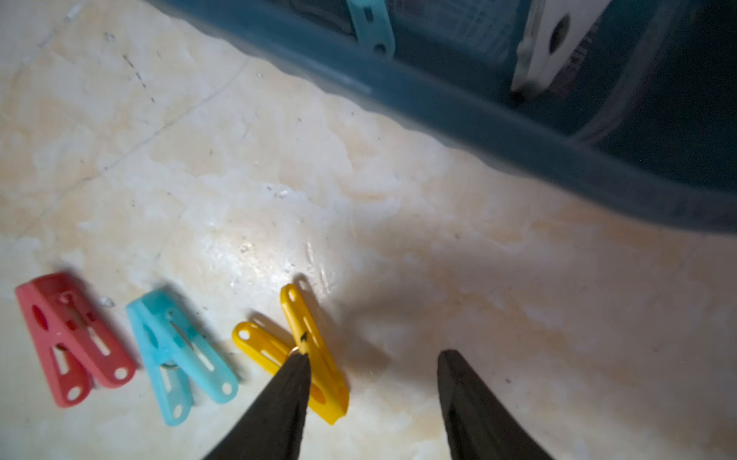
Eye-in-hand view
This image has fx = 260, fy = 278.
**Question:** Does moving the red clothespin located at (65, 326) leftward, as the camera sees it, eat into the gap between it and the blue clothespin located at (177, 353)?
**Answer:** No.

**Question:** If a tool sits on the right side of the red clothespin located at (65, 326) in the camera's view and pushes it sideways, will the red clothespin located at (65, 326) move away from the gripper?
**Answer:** Yes.

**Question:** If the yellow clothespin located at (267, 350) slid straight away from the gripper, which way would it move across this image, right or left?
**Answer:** Left.

